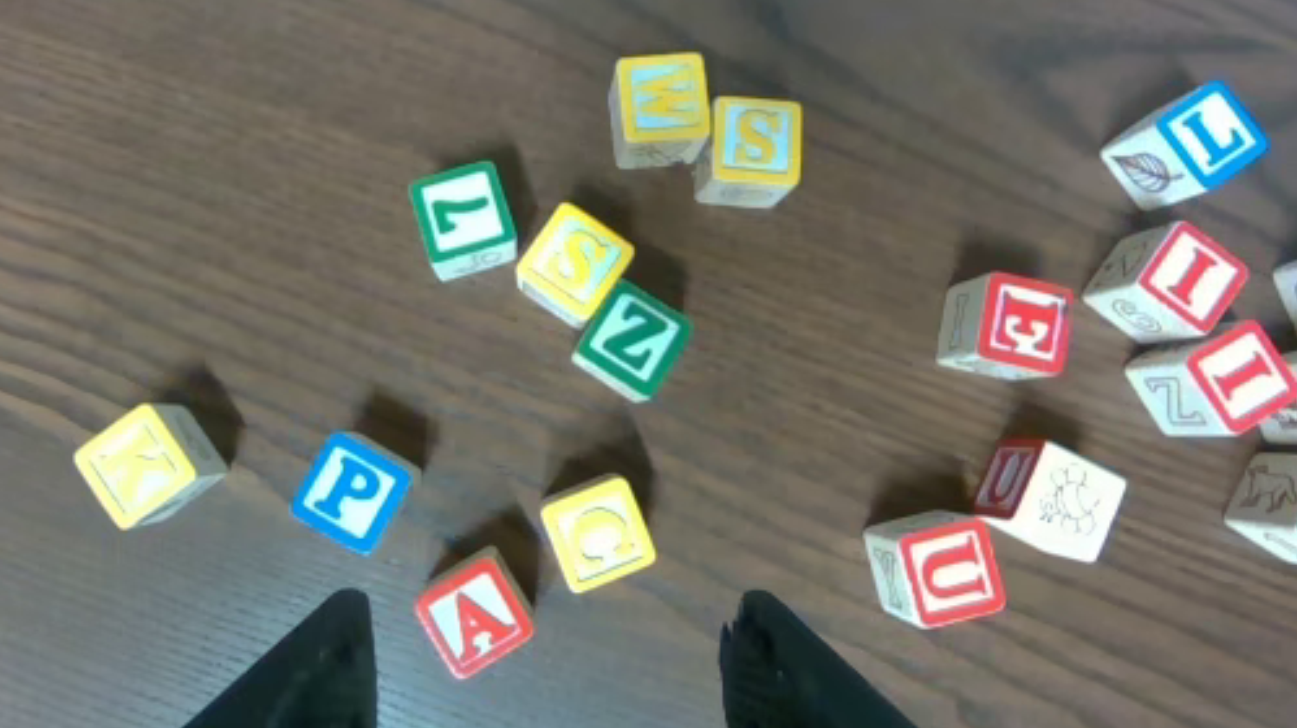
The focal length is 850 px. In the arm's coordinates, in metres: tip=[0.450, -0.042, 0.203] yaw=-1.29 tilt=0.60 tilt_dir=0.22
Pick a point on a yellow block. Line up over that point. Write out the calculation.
Yellow block: pixel (593, 518)
Going straight down, the gripper lands at: (515, 517)
Error right in the picture ≈ 0.026 m
Error up in the picture ≈ 0.002 m
Picture right, in the arm's axes = (cos(yaw), sin(yaw)) = (cos(-1.29), sin(-1.29)) = (0.277, -0.961)
Picture up, in the arm's axes = (-sin(yaw), cos(yaw)) = (0.961, 0.277)
Move = error right × picture right + error up × picture up = 0.026 × (0.277, -0.961) + 0.002 × (0.961, 0.277) = (0.009, -0.024) m
Goal = tip + move = (0.450, -0.042) + (0.009, -0.024) = (0.459, -0.066) m
Distance to move = √(0.009² + (-0.024)²) = 0.026 m
Lined up before the move (within 0.02 m)? 0.026 ≥ 0.02, so no
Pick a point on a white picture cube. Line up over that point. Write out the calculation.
White picture cube: pixel (1165, 287)
Going straight down, the gripper lands at: (515, 517)
Error right in the picture ≈ 0.220 m
Error up in the picture ≈ 0.081 m
Picture right, in the arm's axes = (cos(yaw), sin(yaw)) = (cos(-1.29), sin(-1.29)) = (0.277, -0.961)
Picture up, in the arm's axes = (-sin(yaw), cos(yaw)) = (0.961, 0.277)
Move = error right × picture right + error up × picture up = 0.220 × (0.277, -0.961) + 0.081 × (0.961, 0.277) = (0.139, -0.189) m
Goal = tip + move = (0.450, -0.042) + (0.139, -0.189) = (0.589, -0.231) m
Distance to move = √(0.139² + (-0.189)²) = 0.235 m
Lined up before the move (within 0.02 m)? 0.235 ≥ 0.02, so no
